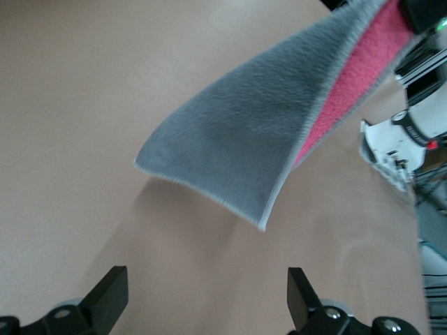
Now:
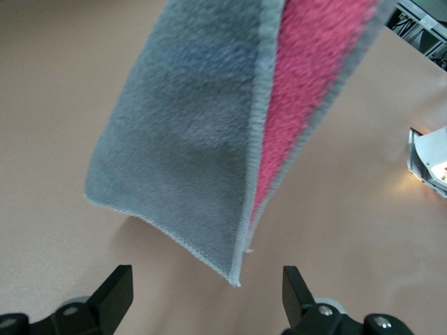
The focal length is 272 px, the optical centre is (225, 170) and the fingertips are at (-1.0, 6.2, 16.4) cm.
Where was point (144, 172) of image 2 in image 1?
[205, 150]
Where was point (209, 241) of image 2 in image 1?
[245, 199]
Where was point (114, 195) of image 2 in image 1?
[167, 165]
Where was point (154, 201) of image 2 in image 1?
[202, 171]
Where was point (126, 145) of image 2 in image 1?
[200, 131]
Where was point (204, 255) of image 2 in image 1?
[240, 208]
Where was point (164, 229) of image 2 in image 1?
[206, 191]
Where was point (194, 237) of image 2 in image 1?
[232, 197]
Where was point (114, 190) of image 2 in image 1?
[170, 162]
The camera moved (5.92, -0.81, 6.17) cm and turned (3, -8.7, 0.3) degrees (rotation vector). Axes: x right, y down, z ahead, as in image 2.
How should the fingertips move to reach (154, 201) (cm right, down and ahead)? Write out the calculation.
Same point in image 1: (202, 171)
Lens distortion: small
Without the rotation = (202, 171) rotated by (-3, 8.7, -0.3) degrees = (243, 185)
Shift in x = 243 − 154 = 89 px
Pixels from centre = 243 − 225 = 18 px
Depth = (focal length × move right − pixels from centre × move ahead) / shift = (272 × 5.92 − 18 × 6.17) / 89 = (1610.24 − 111.06) / 89 = 1499.18 / 89 = 16.8 cm
Right of the camera = (x − centre x) × depth / focal length = (154 − 225) × 16.8 / 272 = -4.4 cm
Down from the camera = (y − centre y) × depth / focal length = (201 − 170) × 16.8 / 272 = 1.9 cm
From the fingertips = (right, down, depth) − fingertips = (-4.4, 1.9, 16.8) − (-1.0, 6.2, 16.4) = (-3.4, -4.3, 0.4) cm
Between the fingers? no
